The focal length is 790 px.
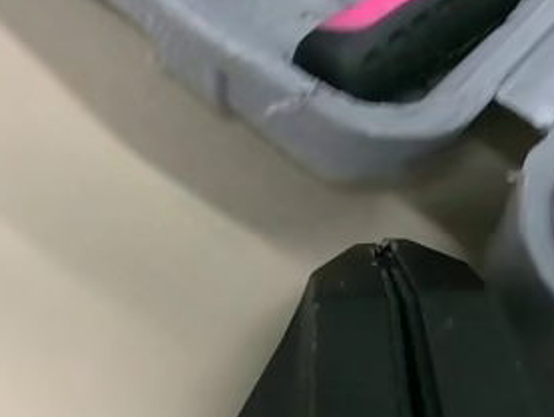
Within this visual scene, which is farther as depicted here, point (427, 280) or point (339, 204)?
point (339, 204)

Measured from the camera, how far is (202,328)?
0.099 m

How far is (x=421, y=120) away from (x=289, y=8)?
0.031 m

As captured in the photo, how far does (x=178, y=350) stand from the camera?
0.097m

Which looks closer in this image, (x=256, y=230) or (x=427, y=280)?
(x=427, y=280)

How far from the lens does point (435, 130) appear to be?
0.296 ft

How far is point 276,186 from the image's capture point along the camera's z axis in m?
0.107

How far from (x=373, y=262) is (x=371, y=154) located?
13 millimetres

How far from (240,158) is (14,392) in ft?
0.134

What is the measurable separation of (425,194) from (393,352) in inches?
1.66

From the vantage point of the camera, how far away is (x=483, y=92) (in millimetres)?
95

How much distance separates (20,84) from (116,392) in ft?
0.149

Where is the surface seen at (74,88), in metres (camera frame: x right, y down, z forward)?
(-0.028, -0.017, 0.112)

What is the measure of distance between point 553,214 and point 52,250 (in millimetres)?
61

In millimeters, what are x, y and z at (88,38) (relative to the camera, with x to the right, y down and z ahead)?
(-27, -25, 115)

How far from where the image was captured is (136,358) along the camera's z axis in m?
0.097

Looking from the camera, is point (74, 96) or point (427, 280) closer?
point (427, 280)

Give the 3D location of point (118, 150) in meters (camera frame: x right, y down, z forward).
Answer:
(-0.021, -0.008, 0.108)

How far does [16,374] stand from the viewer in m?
0.095

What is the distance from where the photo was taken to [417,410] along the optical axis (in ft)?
0.216

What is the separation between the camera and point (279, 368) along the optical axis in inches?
3.01
